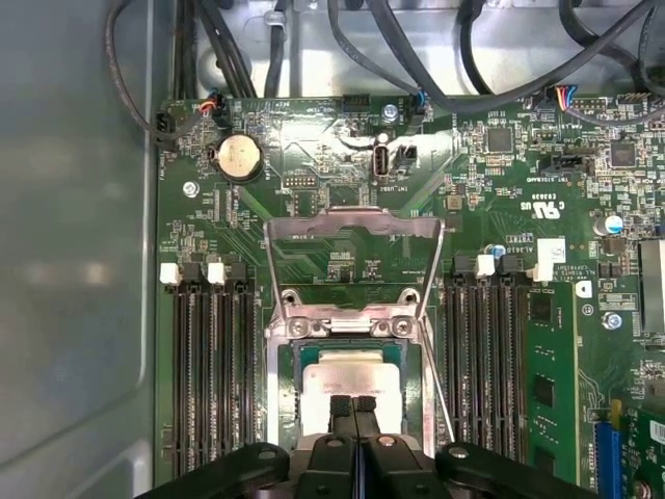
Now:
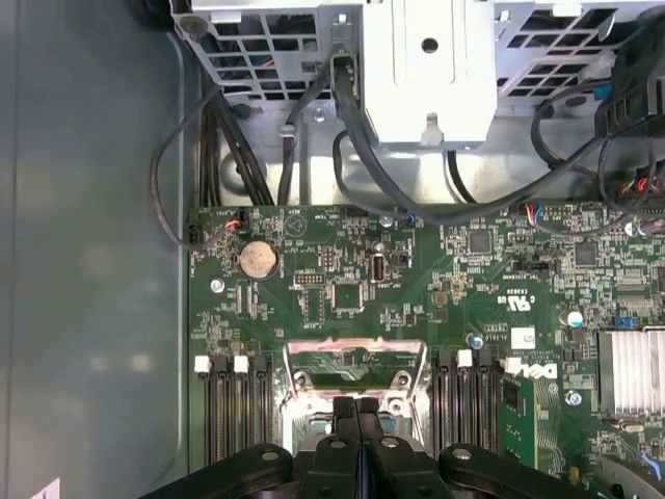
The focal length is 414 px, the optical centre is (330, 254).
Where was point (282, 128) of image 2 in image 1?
[269, 16]
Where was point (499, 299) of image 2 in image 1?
[522, 206]
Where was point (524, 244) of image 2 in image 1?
[551, 142]
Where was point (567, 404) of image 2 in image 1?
[605, 328]
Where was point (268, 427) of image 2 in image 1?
[249, 354]
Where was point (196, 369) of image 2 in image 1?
[162, 280]
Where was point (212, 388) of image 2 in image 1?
[183, 307]
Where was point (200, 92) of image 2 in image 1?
out of view
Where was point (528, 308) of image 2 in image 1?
[557, 215]
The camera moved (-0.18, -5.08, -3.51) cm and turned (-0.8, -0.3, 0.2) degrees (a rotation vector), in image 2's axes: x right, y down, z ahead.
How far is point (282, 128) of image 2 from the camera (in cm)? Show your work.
Same point in image 1: (269, 16)
Lens distortion: small
Without the rotation = (269, 16) rotated by (0.8, 0.3, -0.2) degrees = (270, 9)
Disparity in y = 9 - 128 = -119 px
Pixels from centre = 9 - 254 = -245 px
Depth = (focal length * move down - pixels from centre * move ahead) / disparity = (414 * (-5.08) - (-245) * (-3.51)) / (-119) = (-2103.12 - 859.95) / (-119) = -2963.07 / (-119) = 24.9 cm
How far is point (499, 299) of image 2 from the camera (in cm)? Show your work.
Same point in image 1: (522, 206)
Lens distortion: small
Without the rotation = (522, 206) rotated by (0.8, 0.3, -0.2) degrees = (525, 199)
Disparity in y = 199 - 299 = -100 px
Pixels from centre = 199 - 254 = -55 px
Depth = (focal length * move down - pixels from centre * move ahead) / disparity = (414 * (-5.08) - (-55) * (-3.51)) / (-100) = (-2103.12 - 193.05) / (-100) = -2296.17 / (-100) = 23.0 cm
